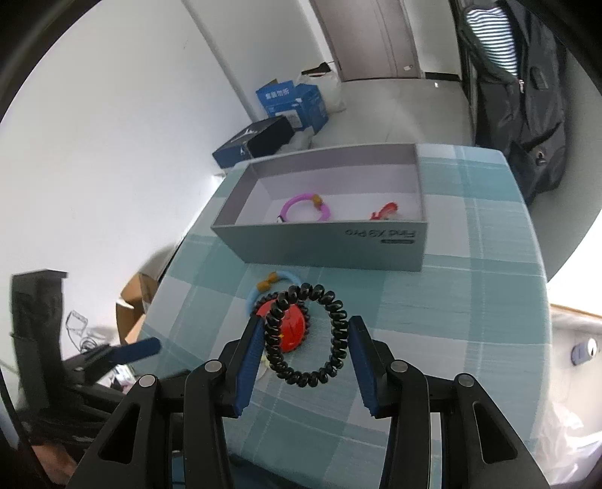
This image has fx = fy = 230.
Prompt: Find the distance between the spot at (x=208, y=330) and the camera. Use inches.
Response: about 8.6 inches

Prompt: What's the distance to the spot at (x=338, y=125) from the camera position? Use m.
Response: about 1.245 metres

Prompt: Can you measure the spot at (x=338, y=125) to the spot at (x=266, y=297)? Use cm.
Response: about 137.9 centimetres

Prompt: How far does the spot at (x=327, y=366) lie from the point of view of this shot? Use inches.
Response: about 4.6 inches

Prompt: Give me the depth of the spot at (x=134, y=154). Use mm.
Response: about 677 millimetres

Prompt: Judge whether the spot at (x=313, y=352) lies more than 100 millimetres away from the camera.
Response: yes

